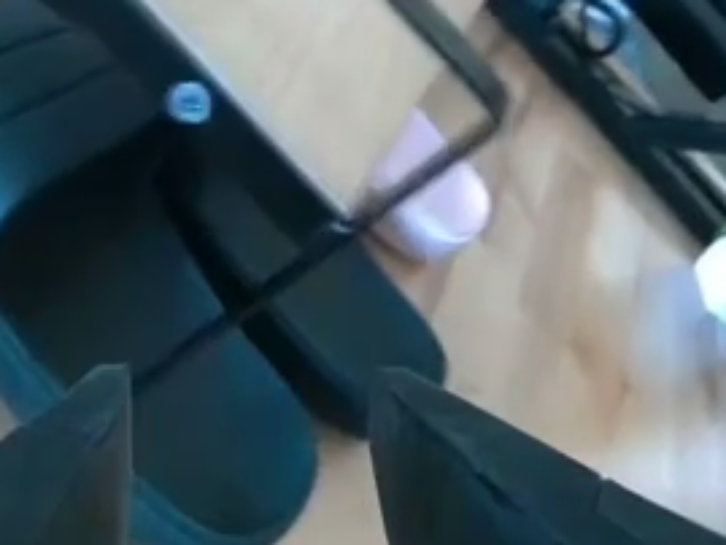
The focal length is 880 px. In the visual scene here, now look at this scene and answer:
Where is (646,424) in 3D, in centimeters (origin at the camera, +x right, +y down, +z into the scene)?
(16.7, 9.2, 58.1)

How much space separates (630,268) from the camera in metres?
0.684

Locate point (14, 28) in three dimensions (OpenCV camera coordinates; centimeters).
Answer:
(-11.2, -8.0, 26.5)

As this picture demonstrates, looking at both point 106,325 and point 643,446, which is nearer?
point 106,325

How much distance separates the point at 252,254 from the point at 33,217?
85mm

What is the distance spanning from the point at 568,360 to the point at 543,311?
3.1 cm

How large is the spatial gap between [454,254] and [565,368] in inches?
3.76

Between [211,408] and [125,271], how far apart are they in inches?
2.05

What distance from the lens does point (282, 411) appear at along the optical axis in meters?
0.296

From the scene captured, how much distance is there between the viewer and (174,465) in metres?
0.252

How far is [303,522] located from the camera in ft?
1.027

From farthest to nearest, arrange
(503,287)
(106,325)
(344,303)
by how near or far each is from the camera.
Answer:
1. (503,287)
2. (344,303)
3. (106,325)

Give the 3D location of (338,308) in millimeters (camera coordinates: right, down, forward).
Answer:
(-11, 14, 340)

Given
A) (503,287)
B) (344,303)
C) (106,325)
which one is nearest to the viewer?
(106,325)

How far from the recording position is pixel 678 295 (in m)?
0.727

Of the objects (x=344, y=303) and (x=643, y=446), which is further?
(x=643, y=446)

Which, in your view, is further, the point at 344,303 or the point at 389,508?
the point at 344,303

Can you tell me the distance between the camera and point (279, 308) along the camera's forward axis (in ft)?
1.029

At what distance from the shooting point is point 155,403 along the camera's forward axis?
257 mm

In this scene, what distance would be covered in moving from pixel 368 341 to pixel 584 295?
300 mm

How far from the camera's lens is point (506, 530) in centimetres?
7.5

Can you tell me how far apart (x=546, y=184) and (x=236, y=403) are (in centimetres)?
42.0

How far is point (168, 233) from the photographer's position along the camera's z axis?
296 mm
